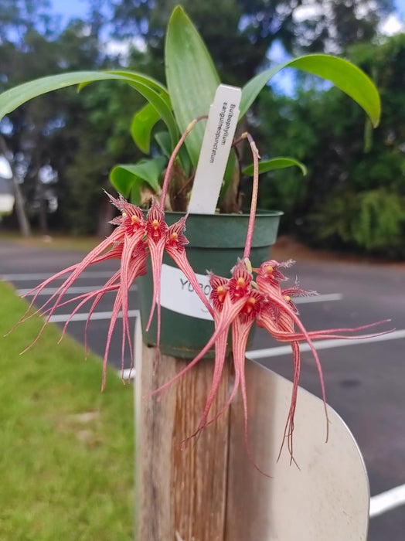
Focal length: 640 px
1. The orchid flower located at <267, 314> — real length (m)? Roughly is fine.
0.18 m.
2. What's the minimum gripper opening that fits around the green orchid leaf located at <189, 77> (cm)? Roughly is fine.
4 cm.
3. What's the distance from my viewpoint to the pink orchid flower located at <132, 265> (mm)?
366 mm.
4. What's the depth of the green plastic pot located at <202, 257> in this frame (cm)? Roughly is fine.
48 cm.
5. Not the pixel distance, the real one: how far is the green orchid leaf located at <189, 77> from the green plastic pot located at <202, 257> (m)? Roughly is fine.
0.15 m.
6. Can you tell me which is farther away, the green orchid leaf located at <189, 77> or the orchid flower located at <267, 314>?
The green orchid leaf.
